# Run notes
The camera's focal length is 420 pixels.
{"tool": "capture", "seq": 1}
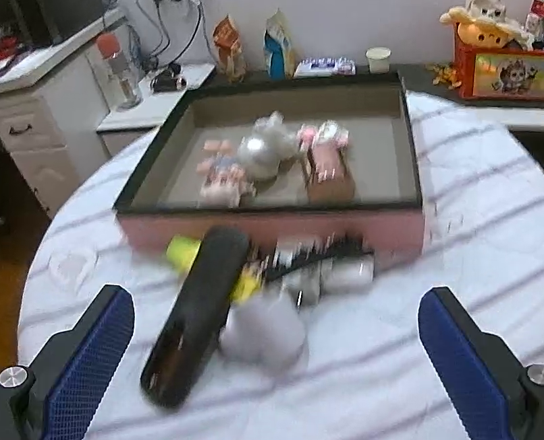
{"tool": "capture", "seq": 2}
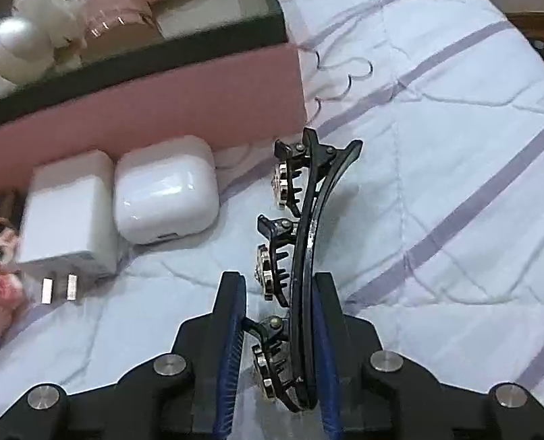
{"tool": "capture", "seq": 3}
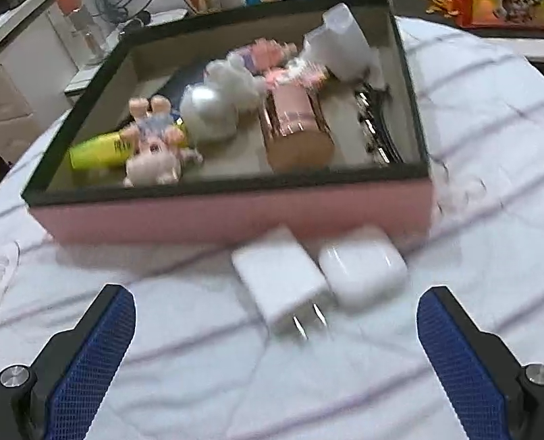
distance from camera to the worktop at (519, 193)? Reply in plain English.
From the look of it, the worktop at (519, 193) is 23.8cm from the camera.

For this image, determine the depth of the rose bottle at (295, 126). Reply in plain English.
The distance between the lens and the rose bottle at (295, 126) is 25.7cm.

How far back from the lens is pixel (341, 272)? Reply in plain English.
The z-distance from the camera to pixel (341, 272) is 22.5cm.

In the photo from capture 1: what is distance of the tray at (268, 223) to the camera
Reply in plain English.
The tray at (268, 223) appears at a camera distance of 35.4cm.

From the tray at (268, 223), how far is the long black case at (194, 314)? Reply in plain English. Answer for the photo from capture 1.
The straight-line distance between the tray at (268, 223) and the long black case at (194, 314) is 10.2cm.

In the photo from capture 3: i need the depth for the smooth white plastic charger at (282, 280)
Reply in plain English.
Along the camera's viewing axis, the smooth white plastic charger at (282, 280) is 22.8cm out.

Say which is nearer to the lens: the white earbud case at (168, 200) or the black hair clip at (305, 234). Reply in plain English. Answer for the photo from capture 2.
Depth-wise, of the white earbud case at (168, 200) and the black hair clip at (305, 234), the nearer is the black hair clip.

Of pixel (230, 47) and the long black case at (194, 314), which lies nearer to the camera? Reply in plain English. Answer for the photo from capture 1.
Of pixel (230, 47) and the long black case at (194, 314), the camera is closer to the long black case at (194, 314).

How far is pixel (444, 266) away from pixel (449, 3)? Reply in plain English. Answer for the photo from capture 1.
Pixel (444, 266) and pixel (449, 3) sit about 112.0cm from each other.

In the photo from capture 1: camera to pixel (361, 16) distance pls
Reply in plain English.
Seen from the camera, pixel (361, 16) lies at a depth of 119.9cm.

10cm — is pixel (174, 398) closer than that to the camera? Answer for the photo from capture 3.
No.

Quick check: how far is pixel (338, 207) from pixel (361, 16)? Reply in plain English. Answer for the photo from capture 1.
A string stretched from pixel (338, 207) to pixel (361, 16) would measure 110.3cm.

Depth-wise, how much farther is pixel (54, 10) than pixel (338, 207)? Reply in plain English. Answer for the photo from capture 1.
The range offset of pixel (54, 10) beyond pixel (338, 207) is 72.5cm.

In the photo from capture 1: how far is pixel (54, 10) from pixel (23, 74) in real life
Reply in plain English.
A string stretched from pixel (23, 74) to pixel (54, 10) would measure 25.9cm.

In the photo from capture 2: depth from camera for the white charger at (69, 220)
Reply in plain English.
The distance from the camera to the white charger at (69, 220) comes out to 15.1cm.

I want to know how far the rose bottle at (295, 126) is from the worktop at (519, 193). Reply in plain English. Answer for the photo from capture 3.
A straight line from the rose bottle at (295, 126) to the worktop at (519, 193) would be 15.4cm long.

